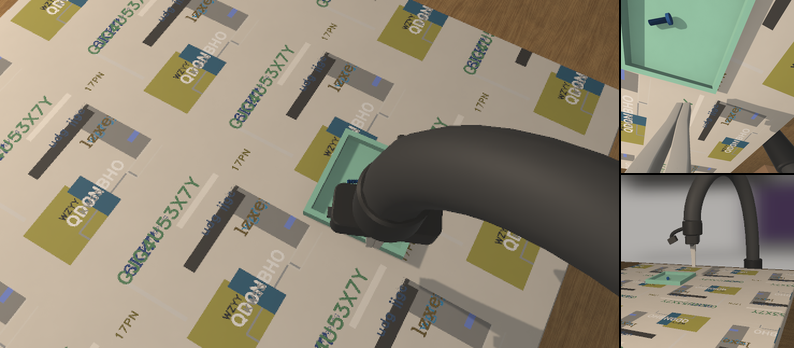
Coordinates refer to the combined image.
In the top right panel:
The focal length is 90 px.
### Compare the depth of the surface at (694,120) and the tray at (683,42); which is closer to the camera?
the tray at (683,42)

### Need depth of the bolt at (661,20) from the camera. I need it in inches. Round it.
about 4 inches

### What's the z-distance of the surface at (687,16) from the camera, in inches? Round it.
about 4 inches

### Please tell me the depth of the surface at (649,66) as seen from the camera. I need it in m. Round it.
about 0.13 meters

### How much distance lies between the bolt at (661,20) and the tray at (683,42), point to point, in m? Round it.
about 0.03 meters

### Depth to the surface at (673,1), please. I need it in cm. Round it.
about 10 centimeters

